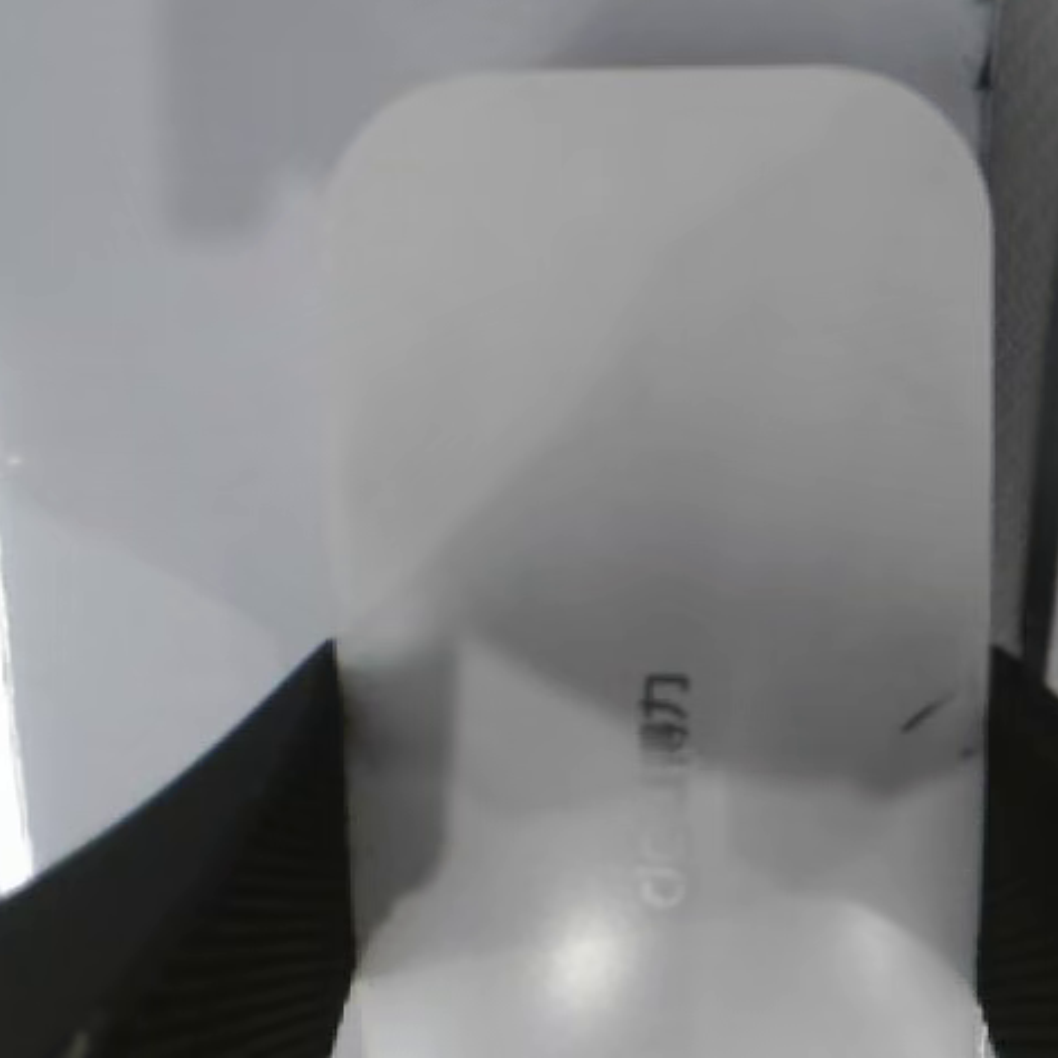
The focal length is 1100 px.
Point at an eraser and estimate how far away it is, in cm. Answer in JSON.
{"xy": [654, 427], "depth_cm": 10.0}
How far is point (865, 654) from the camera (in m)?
0.103
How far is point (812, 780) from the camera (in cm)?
10.4
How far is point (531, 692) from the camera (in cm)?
10.3
